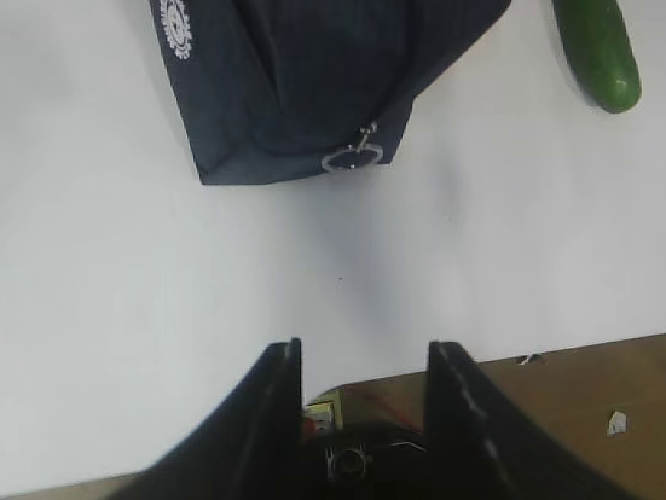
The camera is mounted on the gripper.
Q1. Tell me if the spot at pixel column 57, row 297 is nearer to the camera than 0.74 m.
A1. yes

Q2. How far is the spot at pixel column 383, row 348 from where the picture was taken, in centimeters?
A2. ~38 cm

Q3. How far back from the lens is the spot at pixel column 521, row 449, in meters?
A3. ~0.08 m

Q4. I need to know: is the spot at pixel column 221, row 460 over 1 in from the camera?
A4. yes

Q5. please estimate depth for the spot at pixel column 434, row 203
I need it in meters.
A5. ~0.41 m

